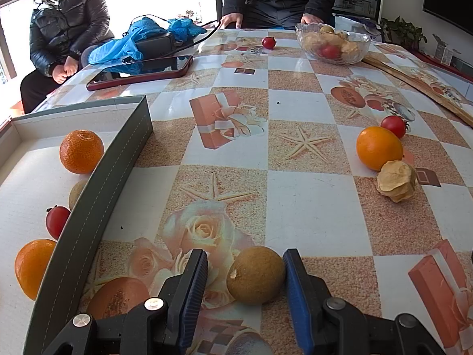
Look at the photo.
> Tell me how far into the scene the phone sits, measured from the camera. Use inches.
The depth is 12 inches.
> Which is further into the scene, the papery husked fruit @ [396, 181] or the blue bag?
That would be the blue bag.
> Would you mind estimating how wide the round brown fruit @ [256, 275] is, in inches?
1 inch, roughly.
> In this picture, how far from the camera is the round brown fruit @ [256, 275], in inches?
4 inches or so.
